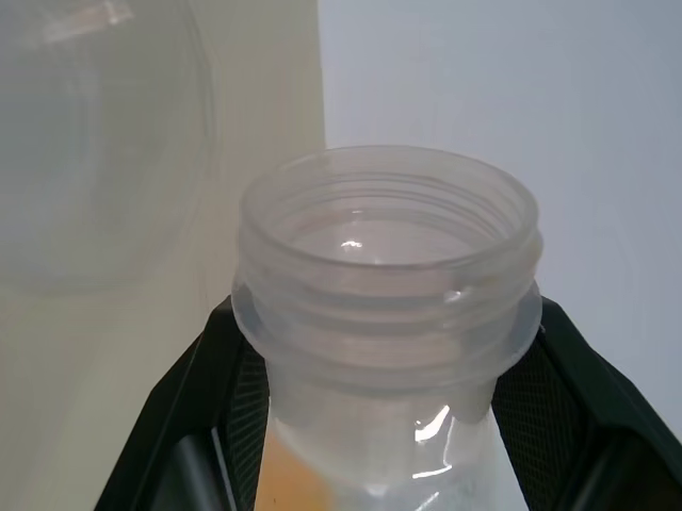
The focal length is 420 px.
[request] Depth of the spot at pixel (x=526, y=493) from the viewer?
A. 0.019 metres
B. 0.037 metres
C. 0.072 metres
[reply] C
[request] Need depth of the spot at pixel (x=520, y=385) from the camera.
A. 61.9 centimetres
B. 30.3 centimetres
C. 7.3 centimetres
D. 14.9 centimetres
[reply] C
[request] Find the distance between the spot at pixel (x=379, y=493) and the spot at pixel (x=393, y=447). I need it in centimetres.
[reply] 2.3 centimetres
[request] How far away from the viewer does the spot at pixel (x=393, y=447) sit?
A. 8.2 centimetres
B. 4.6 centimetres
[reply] A
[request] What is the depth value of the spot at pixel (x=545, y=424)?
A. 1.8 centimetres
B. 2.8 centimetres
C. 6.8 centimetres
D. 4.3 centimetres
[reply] C
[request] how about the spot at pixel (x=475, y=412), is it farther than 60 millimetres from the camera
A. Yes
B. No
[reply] A
